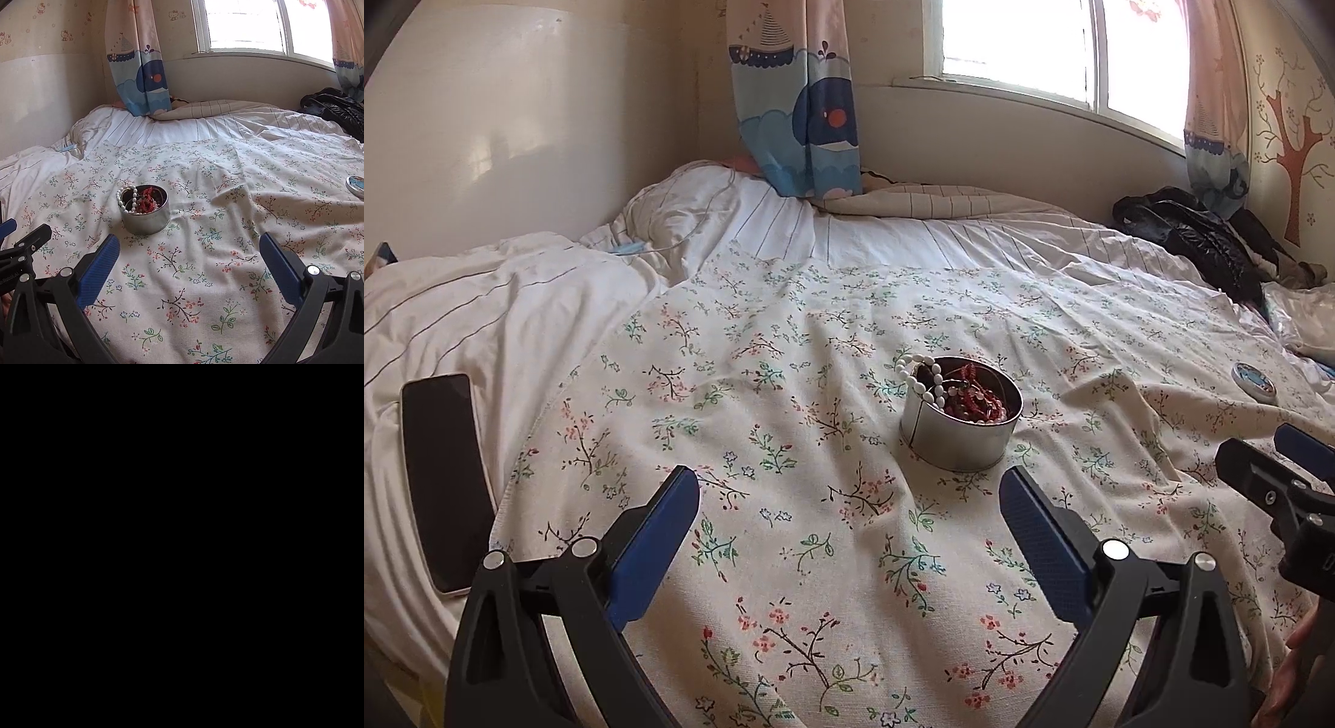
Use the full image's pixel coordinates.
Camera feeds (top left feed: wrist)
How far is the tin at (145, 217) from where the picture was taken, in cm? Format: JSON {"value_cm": 28.6}
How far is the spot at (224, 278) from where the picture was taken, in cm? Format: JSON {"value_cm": 19.0}
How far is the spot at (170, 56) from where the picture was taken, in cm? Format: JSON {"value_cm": 97.6}
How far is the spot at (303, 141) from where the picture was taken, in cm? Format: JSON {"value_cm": 52.7}
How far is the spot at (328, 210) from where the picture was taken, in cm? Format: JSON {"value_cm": 23.0}
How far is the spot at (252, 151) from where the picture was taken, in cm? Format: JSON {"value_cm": 50.1}
